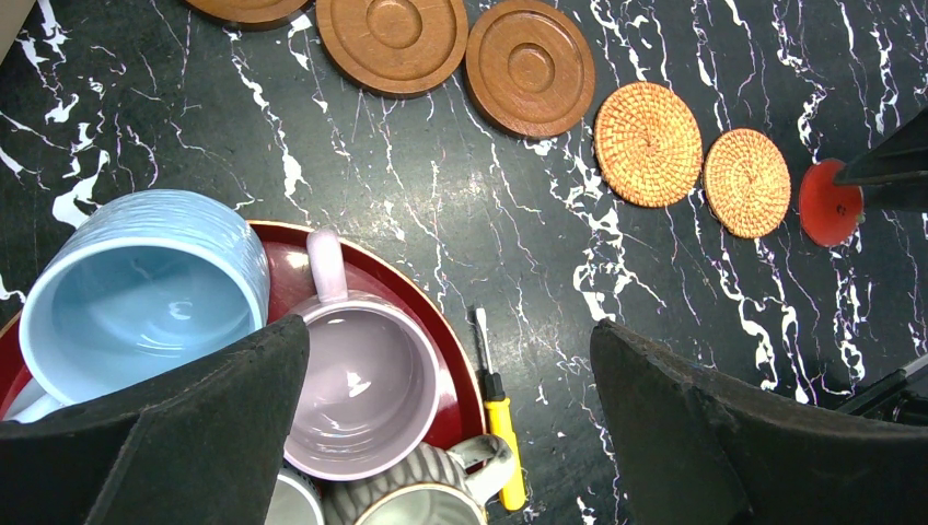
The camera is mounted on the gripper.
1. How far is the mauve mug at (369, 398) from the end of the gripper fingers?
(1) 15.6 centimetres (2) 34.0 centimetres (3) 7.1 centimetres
1
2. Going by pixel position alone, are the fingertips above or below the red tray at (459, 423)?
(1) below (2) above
2
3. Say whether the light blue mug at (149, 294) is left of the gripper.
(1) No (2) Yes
2
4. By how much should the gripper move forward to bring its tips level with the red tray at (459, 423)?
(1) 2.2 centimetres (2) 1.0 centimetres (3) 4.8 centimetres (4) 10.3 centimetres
3
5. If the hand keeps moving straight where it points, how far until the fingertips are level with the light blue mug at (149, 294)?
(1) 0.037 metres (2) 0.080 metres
2
